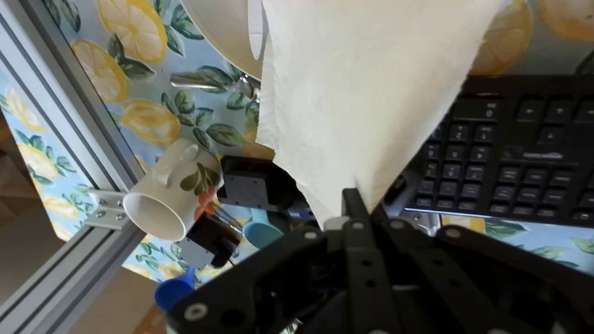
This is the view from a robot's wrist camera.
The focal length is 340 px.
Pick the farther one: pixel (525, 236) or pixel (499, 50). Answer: Pixel (525, 236)
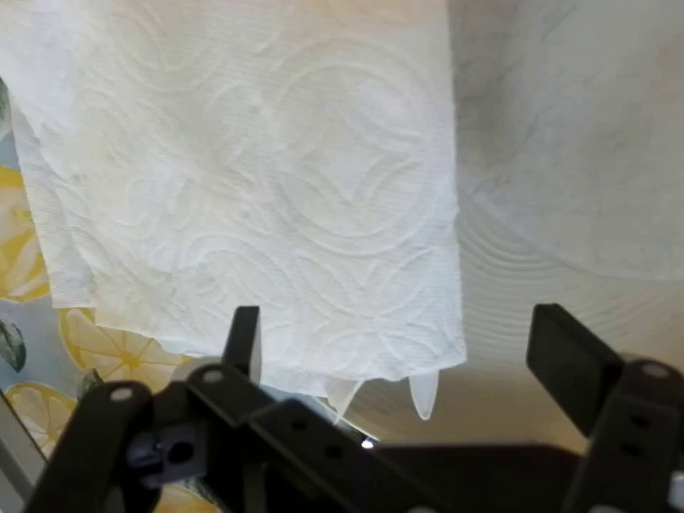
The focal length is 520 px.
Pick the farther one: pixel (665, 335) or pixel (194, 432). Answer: Pixel (665, 335)
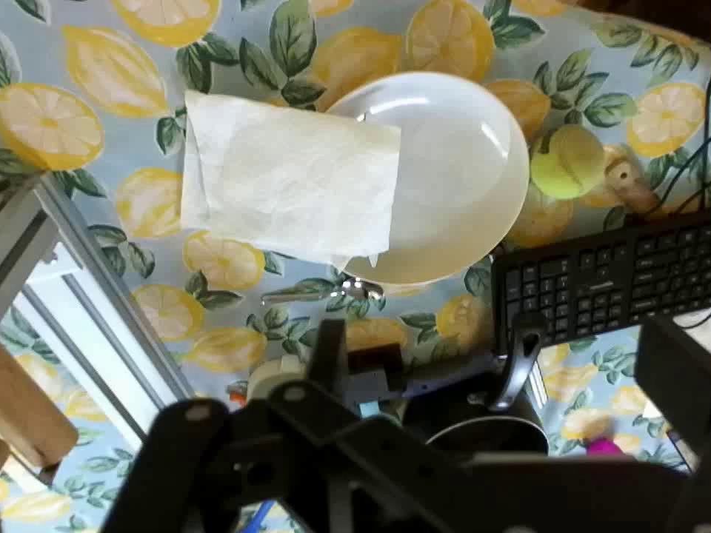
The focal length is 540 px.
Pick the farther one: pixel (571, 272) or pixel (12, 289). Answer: Pixel (571, 272)
